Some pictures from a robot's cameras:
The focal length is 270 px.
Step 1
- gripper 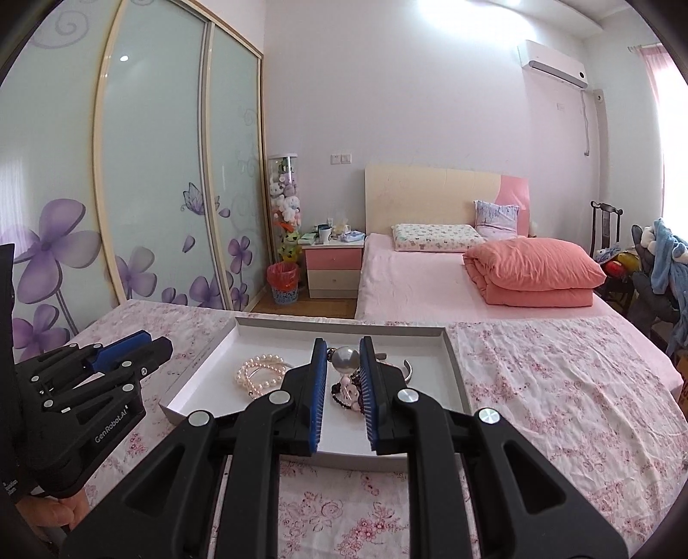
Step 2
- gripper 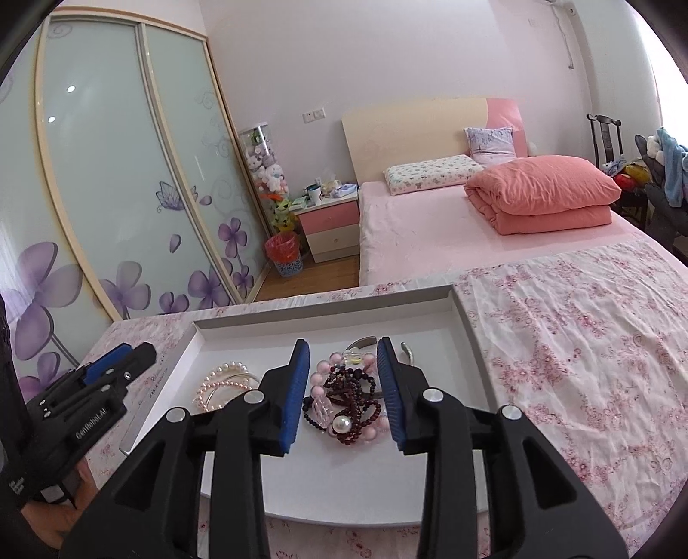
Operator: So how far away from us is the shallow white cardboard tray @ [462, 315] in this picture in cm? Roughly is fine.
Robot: Approximately 22 cm.
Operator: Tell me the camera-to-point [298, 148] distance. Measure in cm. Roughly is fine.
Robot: About 194 cm.
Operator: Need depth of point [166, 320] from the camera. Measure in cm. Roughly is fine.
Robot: 42 cm.
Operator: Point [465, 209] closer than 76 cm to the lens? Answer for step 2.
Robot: No
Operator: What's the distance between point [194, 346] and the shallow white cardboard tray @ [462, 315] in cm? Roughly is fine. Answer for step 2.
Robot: About 32 cm apart.
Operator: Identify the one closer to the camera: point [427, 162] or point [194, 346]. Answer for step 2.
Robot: point [194, 346]
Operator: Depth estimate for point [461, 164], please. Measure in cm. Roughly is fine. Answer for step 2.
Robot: It's 154 cm away.
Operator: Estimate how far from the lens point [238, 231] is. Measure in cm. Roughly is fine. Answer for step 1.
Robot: About 182 cm.
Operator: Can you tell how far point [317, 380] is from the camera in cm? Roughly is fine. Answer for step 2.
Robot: Roughly 21 cm from the viewpoint.
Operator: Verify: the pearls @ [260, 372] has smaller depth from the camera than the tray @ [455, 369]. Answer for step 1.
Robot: No
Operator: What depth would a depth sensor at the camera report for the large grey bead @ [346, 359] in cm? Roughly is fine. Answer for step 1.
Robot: 12 cm or so.
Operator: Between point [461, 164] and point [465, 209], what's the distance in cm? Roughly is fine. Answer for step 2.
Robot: ~57 cm
